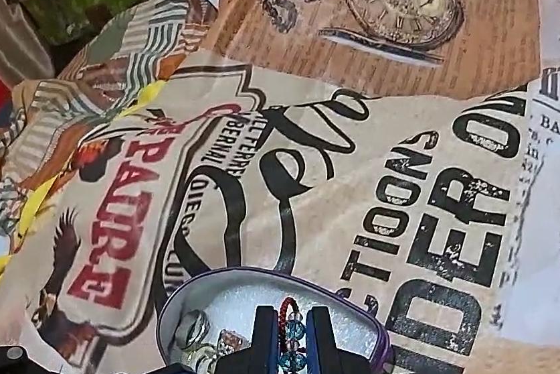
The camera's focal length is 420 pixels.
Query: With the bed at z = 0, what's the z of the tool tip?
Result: I'd estimate 5.4 centimetres.
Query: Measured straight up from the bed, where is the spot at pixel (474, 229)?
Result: It's 0.0 centimetres up.
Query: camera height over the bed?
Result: It's 18.0 centimetres up.
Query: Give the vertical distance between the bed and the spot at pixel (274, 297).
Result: It's 1.8 centimetres up.
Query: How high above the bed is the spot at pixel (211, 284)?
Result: It's 1.8 centimetres up.
